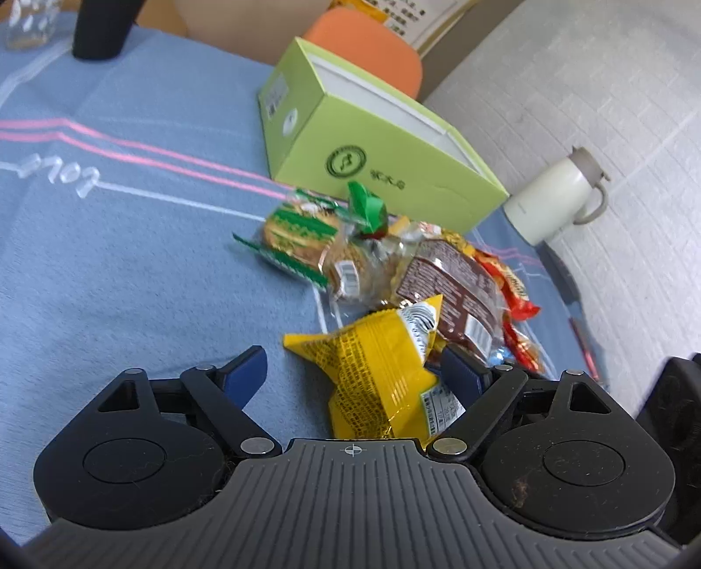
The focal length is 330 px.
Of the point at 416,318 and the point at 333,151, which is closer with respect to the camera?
the point at 416,318

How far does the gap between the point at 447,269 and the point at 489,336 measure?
0.06 meters

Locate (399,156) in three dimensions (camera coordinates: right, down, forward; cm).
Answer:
(3.7, -10.7, 27.6)

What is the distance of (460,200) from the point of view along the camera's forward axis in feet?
1.18

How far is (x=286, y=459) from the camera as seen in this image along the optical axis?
2.25 inches

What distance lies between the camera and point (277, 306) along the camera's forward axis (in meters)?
0.19

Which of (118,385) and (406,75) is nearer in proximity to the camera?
(118,385)

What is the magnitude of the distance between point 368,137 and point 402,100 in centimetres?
19.9

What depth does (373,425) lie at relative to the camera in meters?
0.13

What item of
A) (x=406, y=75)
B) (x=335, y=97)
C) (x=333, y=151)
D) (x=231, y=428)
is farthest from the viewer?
(x=406, y=75)

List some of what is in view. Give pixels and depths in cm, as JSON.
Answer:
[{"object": "open green box", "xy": [381, 145], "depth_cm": 26.1}, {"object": "blue tablecloth", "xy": [110, 263], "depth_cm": 13.6}, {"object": "brown packet", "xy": [451, 285], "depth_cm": 22.2}, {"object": "yellow snack packet", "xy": [377, 372], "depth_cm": 13.9}, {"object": "green cookie packet", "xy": [294, 237], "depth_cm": 19.3}, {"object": "red packet", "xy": [513, 289], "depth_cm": 35.5}]

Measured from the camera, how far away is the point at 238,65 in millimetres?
359

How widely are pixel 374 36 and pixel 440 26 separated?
483 millimetres

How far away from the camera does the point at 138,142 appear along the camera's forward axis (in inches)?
7.42

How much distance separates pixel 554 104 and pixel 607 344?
67.6 cm

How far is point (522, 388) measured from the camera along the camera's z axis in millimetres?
84

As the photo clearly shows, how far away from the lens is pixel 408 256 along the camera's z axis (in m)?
0.23

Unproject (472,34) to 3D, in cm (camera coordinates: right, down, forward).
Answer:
(43.4, -91.1, 92.4)
